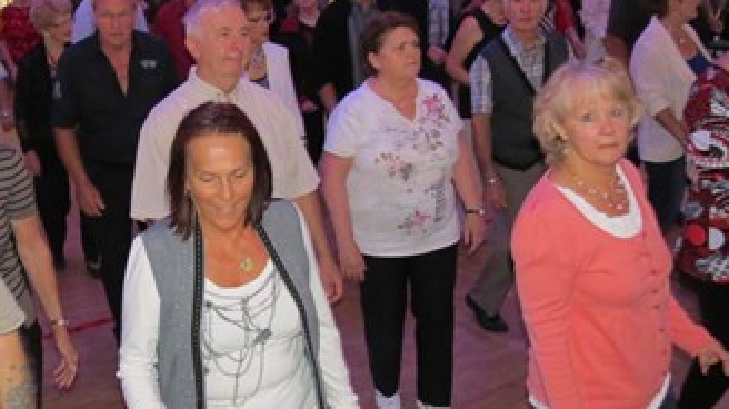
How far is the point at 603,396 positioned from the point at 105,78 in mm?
2783

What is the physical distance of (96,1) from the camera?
439 centimetres

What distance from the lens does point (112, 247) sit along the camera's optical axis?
455 centimetres

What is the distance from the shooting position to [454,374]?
4820 millimetres

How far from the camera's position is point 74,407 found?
4555mm

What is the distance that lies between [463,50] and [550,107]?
3.11 meters

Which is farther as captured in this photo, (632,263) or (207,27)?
(207,27)

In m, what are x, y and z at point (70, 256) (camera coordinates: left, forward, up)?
(2.04, 6.80, -0.36)

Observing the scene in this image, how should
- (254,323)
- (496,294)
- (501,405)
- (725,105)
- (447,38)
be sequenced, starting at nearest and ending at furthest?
1. (254,323)
2. (725,105)
3. (501,405)
4. (496,294)
5. (447,38)

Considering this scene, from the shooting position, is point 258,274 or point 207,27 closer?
point 258,274

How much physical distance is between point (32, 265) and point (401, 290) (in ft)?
5.31

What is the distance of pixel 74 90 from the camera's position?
4.45 meters

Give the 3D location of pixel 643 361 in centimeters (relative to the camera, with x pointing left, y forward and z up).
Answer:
(-67, 253, -38)

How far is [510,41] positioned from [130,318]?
270 centimetres

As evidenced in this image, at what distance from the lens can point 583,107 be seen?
2496mm

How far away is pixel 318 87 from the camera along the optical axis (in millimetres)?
6610

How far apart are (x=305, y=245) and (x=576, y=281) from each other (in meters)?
0.65

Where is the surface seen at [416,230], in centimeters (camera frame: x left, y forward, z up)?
(-20, 393, -10)

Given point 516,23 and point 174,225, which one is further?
point 516,23

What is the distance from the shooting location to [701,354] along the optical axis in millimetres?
2775

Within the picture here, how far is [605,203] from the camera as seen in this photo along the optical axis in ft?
8.22

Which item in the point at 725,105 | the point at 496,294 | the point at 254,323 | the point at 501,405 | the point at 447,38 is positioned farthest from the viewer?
the point at 447,38

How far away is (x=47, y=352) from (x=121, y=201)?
4.07ft
